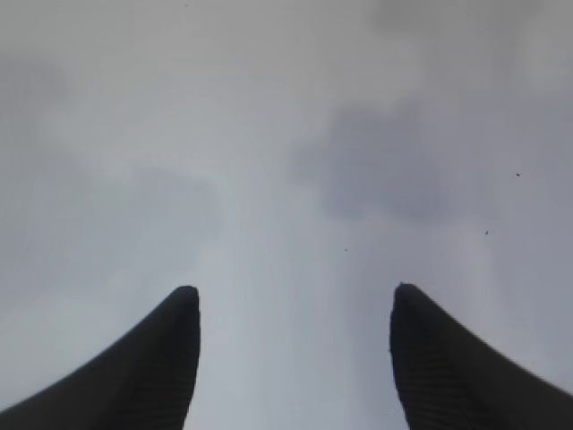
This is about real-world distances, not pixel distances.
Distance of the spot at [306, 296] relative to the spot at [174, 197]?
100 mm

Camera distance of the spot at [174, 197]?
267 mm

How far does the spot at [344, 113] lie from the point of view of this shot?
272 mm

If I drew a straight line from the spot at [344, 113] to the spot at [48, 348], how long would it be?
224 mm

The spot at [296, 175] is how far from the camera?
269 mm

